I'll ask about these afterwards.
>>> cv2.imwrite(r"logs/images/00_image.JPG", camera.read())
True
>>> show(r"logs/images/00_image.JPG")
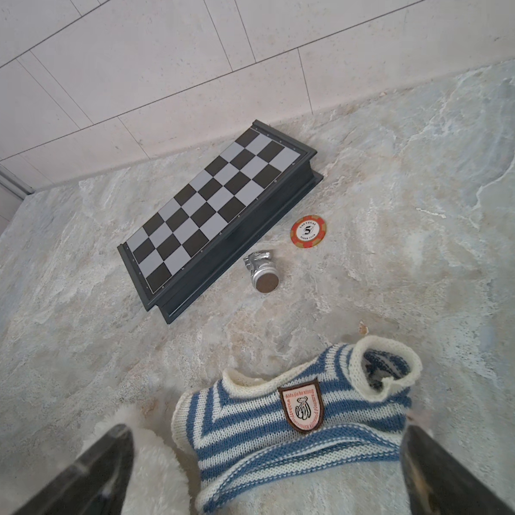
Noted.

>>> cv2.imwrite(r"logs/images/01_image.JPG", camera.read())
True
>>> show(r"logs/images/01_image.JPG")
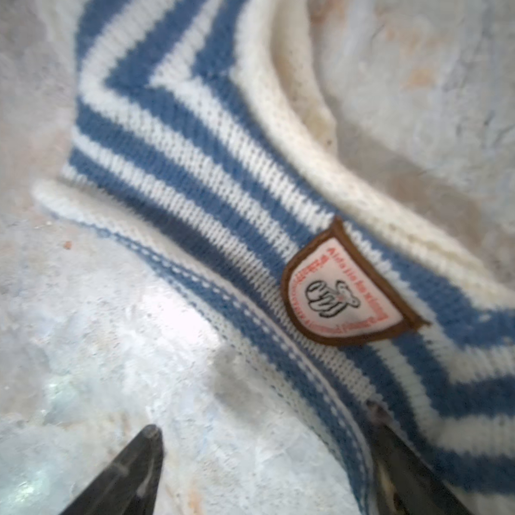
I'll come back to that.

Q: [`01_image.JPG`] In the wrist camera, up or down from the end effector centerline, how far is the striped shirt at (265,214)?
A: Up 66 millimeters
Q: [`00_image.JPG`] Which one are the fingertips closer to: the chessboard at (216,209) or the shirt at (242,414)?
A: The shirt
